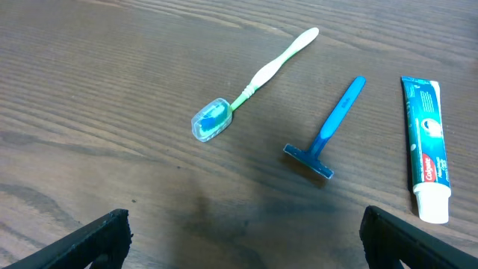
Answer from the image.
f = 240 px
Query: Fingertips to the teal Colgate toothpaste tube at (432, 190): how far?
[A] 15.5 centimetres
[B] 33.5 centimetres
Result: [A]
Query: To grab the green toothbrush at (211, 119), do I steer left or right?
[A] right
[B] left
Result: [B]
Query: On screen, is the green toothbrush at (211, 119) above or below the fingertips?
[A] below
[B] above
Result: [B]
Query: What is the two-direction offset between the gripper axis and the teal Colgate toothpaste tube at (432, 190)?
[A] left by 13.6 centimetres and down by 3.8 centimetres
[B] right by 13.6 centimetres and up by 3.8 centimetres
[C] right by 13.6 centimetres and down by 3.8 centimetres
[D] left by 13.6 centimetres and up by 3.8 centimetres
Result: [C]
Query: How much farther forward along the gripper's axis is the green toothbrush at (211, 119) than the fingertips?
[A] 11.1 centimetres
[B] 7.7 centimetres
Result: [A]
